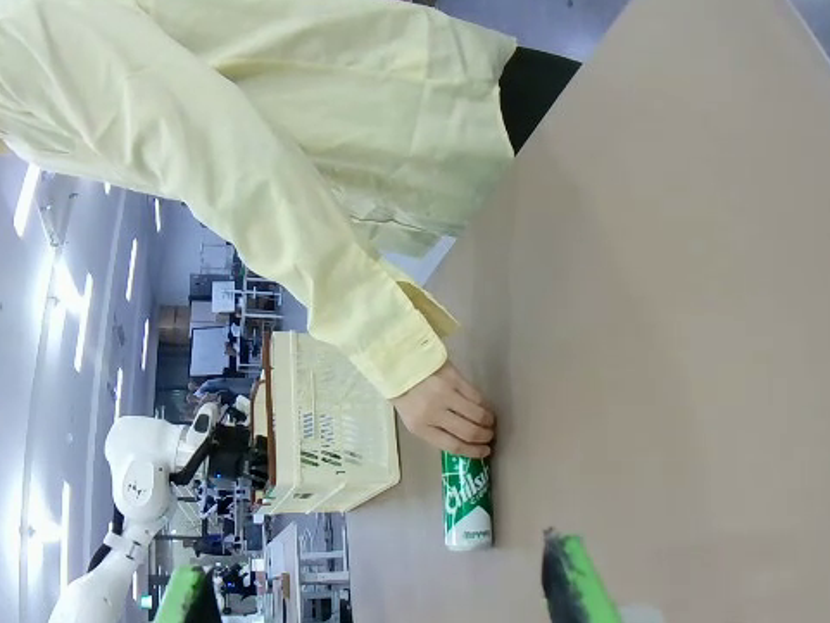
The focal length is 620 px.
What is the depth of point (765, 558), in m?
0.311
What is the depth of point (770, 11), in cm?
28.2
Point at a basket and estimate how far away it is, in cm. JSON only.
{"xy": [335, 446], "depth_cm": 95.1}
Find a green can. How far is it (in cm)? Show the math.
Location: (468, 528)
Opposite edges: (465, 458), (469, 550)
Size in the image = sqrt((469 - 465)**2 + (550 - 458)**2) = 92 px
True size ~ 10.1 cm
Depth = focal length * true size / size in the image = 620 * 10.1 / 92 = 68.1 cm
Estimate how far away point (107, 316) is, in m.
5.021
